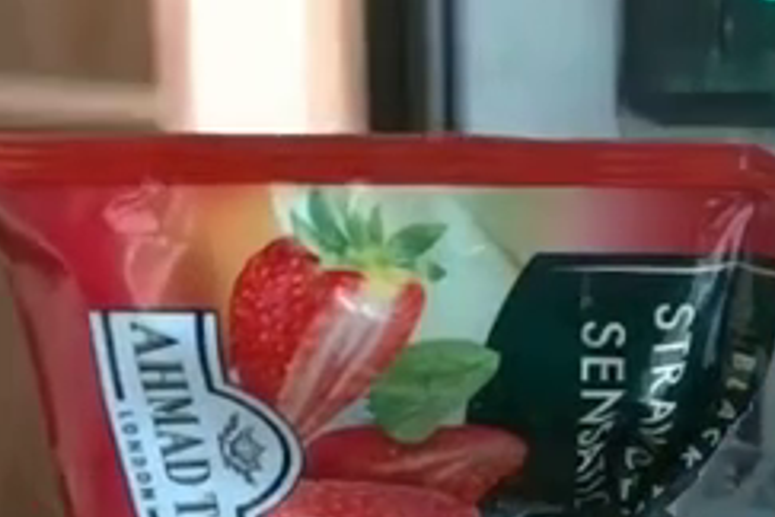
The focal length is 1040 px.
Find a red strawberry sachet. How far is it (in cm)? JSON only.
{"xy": [400, 343], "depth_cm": 9.8}
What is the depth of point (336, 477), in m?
0.105
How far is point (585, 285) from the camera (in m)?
0.095
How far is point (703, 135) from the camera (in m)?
2.655
